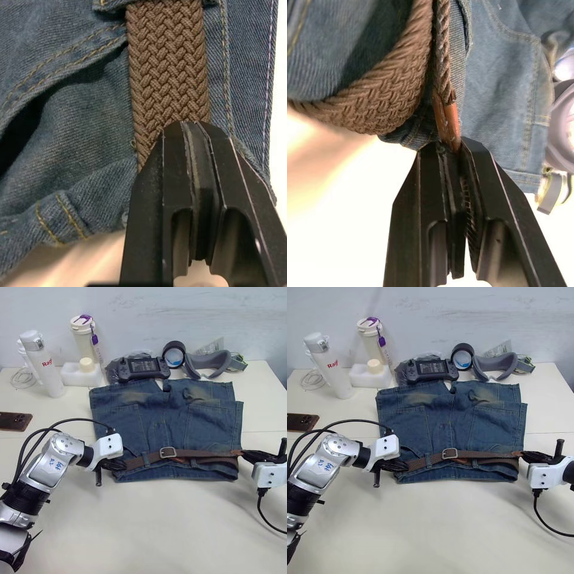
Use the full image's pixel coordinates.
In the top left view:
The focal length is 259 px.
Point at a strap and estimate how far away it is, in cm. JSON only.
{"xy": [166, 64], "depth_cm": 9.7}
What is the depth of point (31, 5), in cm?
10.6
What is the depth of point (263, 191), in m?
0.061
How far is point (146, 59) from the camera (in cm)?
9.8
